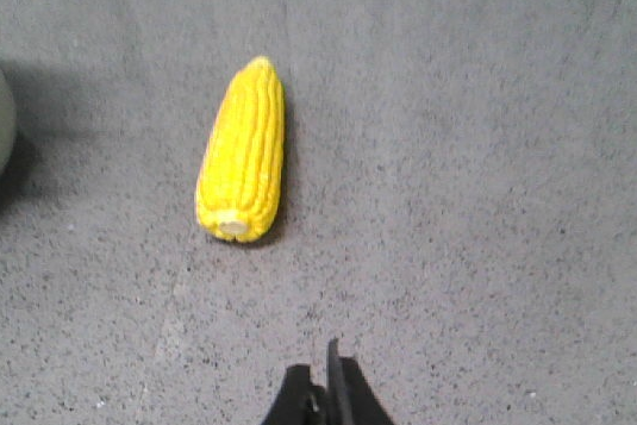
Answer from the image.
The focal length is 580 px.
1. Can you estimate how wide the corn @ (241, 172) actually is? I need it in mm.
49mm
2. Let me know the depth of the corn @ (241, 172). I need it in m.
0.350m
